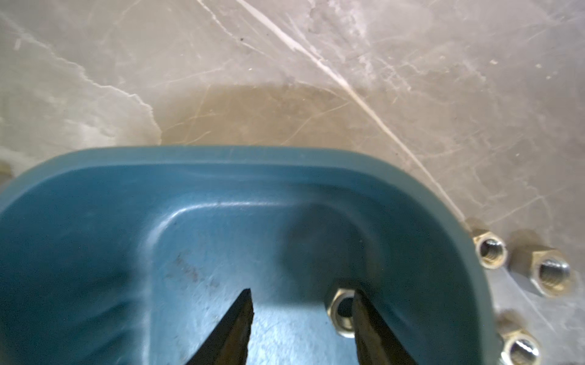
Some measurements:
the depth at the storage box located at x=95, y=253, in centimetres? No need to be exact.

Estimated at 10 cm.

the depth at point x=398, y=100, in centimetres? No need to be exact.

Estimated at 13 cm.

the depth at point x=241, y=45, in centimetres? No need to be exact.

Estimated at 14 cm.

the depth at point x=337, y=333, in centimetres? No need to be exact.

Estimated at 12 cm.

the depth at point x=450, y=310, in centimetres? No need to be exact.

Estimated at 7 cm.

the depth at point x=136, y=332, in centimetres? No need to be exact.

Estimated at 12 cm.

